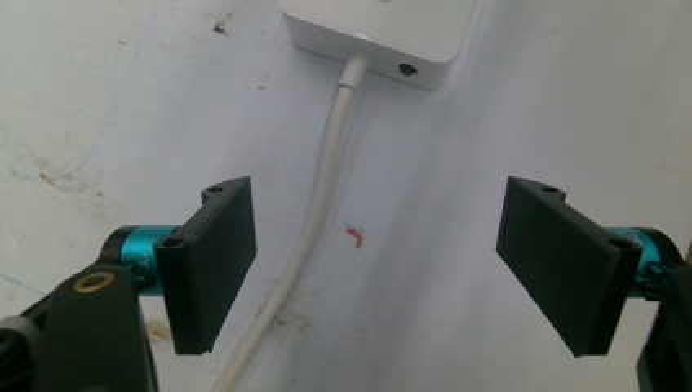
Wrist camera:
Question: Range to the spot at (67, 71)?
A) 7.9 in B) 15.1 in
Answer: A

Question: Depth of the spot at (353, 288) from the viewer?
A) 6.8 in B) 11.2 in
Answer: A

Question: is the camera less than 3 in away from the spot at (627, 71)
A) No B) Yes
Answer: A

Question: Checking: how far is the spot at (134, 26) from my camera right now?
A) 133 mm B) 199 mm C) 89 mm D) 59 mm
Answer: B

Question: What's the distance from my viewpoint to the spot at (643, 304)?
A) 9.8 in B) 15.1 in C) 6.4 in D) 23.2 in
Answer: C

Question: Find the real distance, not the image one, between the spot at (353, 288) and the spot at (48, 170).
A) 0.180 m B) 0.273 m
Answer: A

